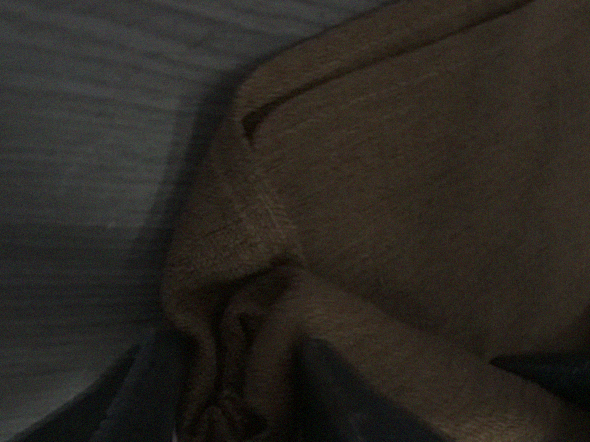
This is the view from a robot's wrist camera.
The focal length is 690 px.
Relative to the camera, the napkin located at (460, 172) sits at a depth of 208 millimeters.
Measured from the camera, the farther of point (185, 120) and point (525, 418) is point (525, 418).
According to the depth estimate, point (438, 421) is 171 millimeters from the camera.
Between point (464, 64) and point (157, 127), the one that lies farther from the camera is point (464, 64).
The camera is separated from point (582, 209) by 256 millimeters.
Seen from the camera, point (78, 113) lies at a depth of 132 millimeters.
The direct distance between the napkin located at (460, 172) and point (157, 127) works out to 100 millimeters.
